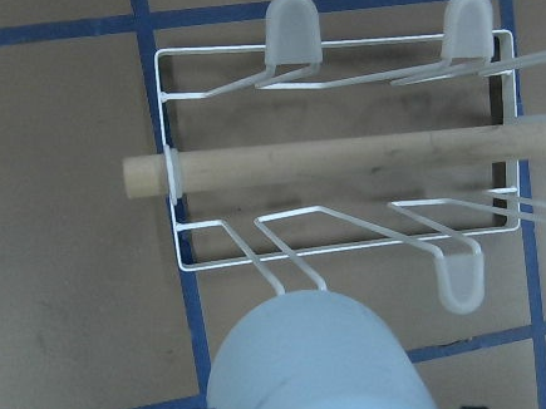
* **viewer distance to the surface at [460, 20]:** 22 centimetres
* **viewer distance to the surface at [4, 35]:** 34 centimetres
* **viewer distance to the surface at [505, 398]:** 41 centimetres
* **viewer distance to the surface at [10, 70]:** 34 centimetres
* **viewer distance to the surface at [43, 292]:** 36 centimetres
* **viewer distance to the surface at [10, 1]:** 34 centimetres
